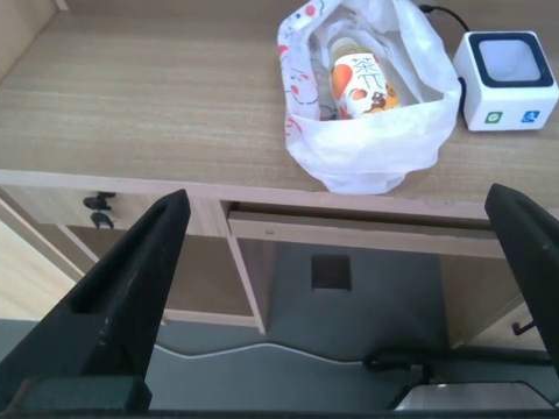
Query: Please verify whether the lens is less than 2000 mm from the spot at (305, 271).
Result: yes
Query: Is the spot at (529, 43) less than 600 mm away from where the picture was taken?
Result: yes
Query: How far does the camera sit from the spot at (340, 328)?
Result: 1032 mm
